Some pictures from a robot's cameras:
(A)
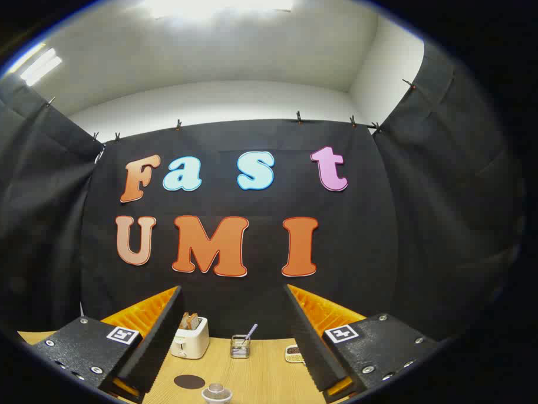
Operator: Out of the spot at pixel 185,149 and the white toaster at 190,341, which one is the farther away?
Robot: the spot at pixel 185,149
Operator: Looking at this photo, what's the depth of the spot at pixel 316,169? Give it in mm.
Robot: approximately 957 millimetres
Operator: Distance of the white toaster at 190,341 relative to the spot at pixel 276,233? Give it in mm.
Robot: approximately 588 millimetres
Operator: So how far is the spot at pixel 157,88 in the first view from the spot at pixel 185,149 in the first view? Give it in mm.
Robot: approximately 1887 millimetres
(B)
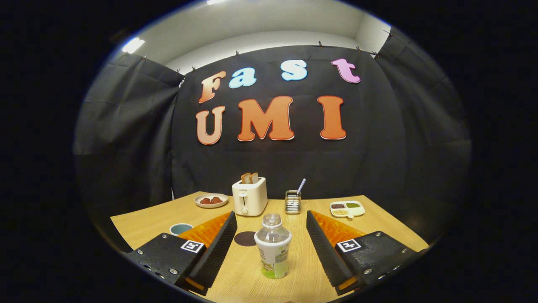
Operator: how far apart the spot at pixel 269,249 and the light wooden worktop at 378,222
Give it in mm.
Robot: approximately 429 millimetres
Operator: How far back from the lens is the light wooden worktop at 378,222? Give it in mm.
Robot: approximately 327 millimetres
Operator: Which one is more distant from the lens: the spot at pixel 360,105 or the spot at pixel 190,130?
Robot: the spot at pixel 190,130
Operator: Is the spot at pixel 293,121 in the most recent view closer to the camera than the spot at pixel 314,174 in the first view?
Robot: yes
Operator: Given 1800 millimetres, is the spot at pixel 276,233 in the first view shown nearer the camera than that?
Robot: yes
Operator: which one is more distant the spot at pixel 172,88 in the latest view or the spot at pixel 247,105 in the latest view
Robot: the spot at pixel 172,88 in the latest view
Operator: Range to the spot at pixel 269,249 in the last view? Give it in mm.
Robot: approximately 175 millimetres
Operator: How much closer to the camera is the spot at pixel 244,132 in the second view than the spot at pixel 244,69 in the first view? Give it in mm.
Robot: 1042 millimetres
